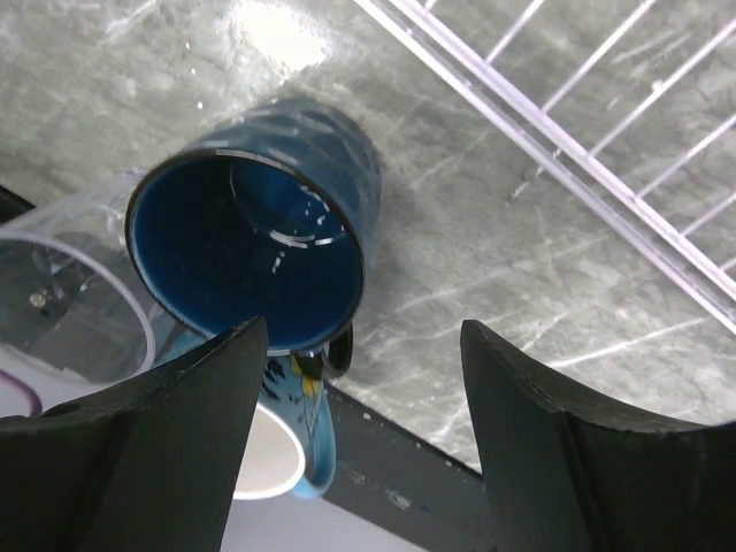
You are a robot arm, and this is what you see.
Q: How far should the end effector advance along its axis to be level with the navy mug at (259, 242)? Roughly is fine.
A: 8 centimeters
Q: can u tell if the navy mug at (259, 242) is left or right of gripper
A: Left
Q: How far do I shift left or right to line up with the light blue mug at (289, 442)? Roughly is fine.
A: Left 3 centimeters
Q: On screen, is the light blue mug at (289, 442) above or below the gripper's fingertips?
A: Below
